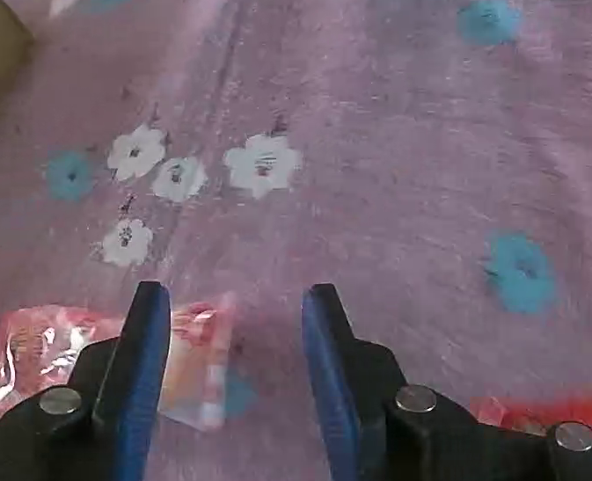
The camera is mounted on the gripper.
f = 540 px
Q1. Please tell me the depth of the surface at (283, 87) as seen from the camera. Reply in plain English.
A1. Approximately 184 millimeters.

Q2. Say the depth of the surface at (238, 312). Reply in plain English.
A2. Somewhere near 164 millimeters.

Q3. Say how much deeper the surface at (51, 361) sits than the surface at (153, 360). Reply in plain English.
A3. Just about 65 millimeters.

Q4. Could you check which is nearer to the camera, the surface at (76, 52) or the surface at (453, 185)? Reply in plain English.
A4. The surface at (453, 185) is closest.

